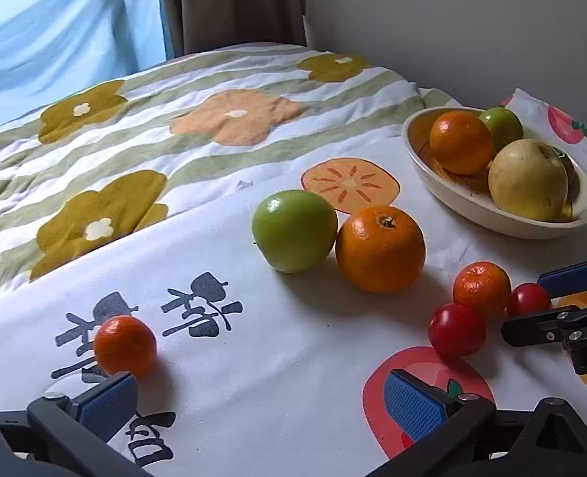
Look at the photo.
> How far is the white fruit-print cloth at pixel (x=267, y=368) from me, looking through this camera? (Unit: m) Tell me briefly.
Roughly 0.214 m from the viewpoint.
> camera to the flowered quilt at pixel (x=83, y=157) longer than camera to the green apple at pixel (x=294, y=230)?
yes
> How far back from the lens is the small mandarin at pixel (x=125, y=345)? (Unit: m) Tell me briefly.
Maybe 0.195 m.
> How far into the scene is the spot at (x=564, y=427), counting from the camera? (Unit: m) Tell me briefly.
About 0.074 m.
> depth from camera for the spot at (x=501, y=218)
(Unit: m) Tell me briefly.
It's 0.264 m away.
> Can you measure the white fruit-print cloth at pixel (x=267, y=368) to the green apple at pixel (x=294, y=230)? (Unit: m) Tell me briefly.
About 0.083 m.
